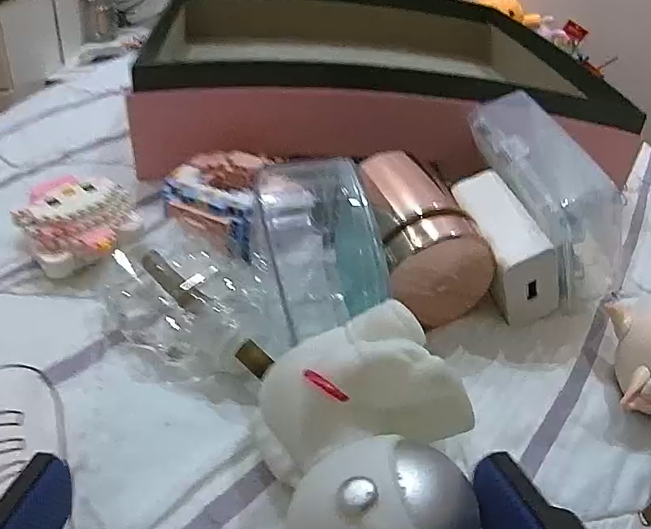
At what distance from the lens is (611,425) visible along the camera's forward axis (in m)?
0.15

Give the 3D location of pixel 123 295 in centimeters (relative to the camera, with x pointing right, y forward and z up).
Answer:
(-7.3, 17.1, -1.1)

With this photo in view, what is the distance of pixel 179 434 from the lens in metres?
0.13

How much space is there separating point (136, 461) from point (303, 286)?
0.07 meters

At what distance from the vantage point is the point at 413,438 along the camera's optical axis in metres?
0.11

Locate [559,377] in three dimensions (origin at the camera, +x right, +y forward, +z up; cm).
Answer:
(8.8, 16.9, -3.9)

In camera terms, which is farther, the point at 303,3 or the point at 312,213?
the point at 303,3

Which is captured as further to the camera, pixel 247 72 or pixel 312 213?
pixel 247 72

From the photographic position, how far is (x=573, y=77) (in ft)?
1.02

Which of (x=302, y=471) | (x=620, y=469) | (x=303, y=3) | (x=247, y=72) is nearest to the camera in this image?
(x=302, y=471)

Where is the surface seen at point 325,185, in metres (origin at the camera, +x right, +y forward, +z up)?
(0.000, 0.156, 0.025)

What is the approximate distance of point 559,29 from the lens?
1.28m

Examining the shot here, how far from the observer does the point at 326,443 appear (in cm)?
10.8

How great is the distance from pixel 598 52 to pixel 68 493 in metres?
1.69

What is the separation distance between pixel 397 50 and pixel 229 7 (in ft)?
0.50

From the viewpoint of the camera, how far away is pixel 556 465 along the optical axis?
5.49 inches

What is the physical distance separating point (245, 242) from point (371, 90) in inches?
3.76

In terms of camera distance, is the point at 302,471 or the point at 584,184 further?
the point at 584,184

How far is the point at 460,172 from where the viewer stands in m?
0.26

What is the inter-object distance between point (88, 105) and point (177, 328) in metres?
0.21

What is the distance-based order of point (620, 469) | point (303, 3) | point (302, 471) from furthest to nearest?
point (303, 3)
point (620, 469)
point (302, 471)

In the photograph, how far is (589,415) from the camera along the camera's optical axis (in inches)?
6.15

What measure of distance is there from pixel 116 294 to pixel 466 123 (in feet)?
0.60
